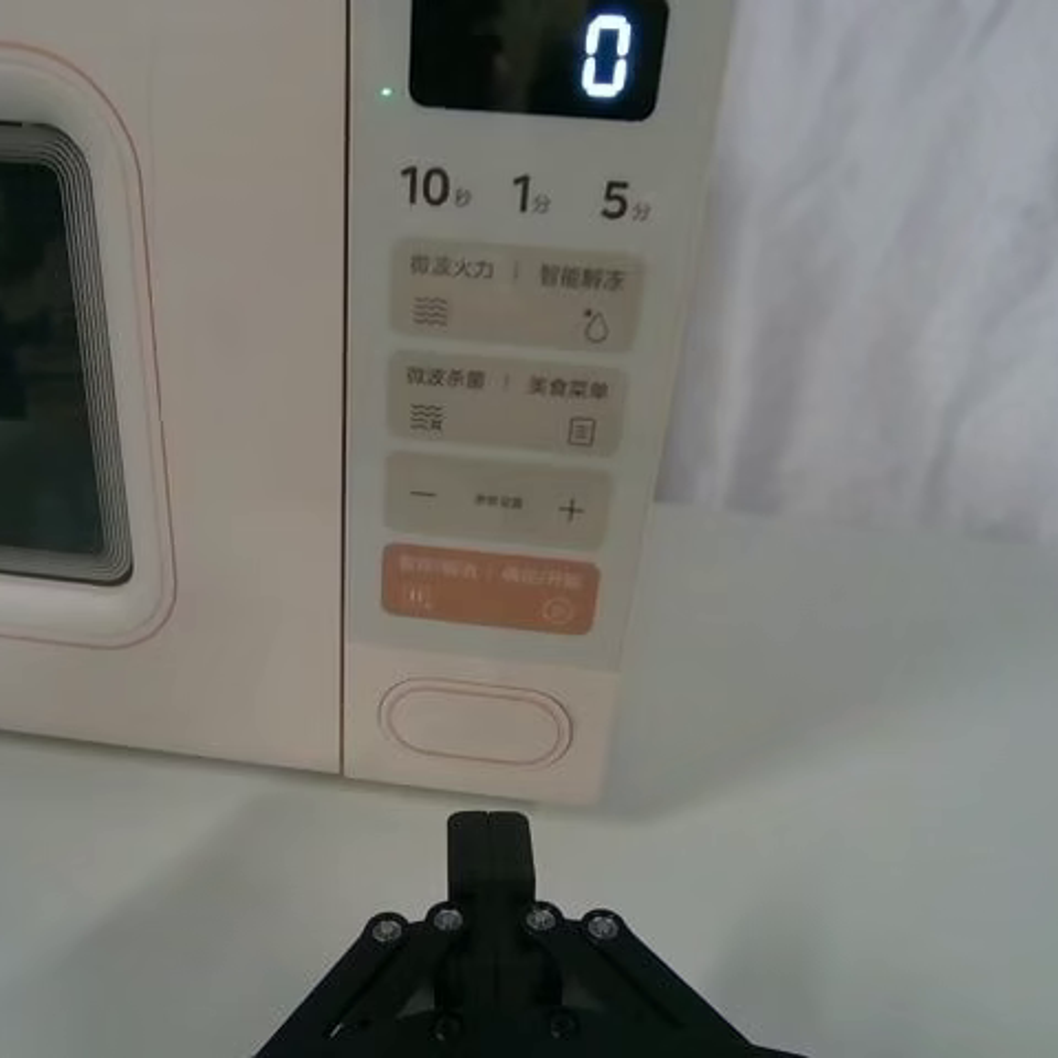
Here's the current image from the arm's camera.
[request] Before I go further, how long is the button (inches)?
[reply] 2.2
